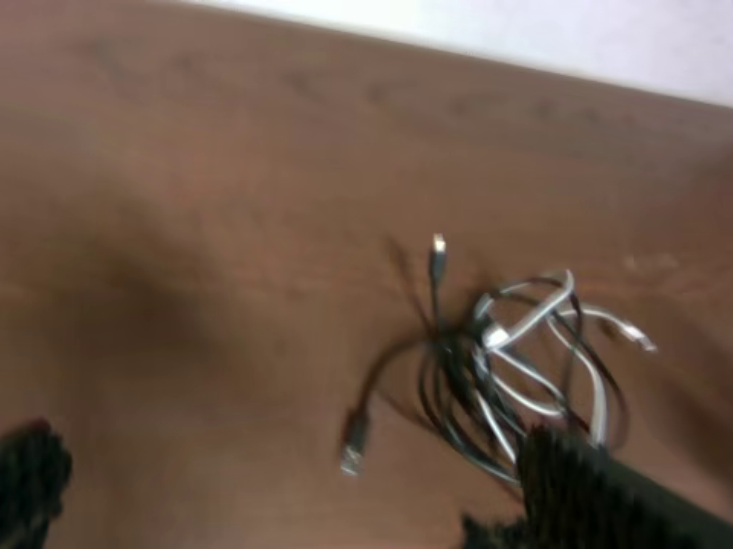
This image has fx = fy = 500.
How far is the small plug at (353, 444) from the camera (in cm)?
33.6
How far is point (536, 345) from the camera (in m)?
0.434
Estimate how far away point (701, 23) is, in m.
0.659
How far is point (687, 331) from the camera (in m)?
0.506
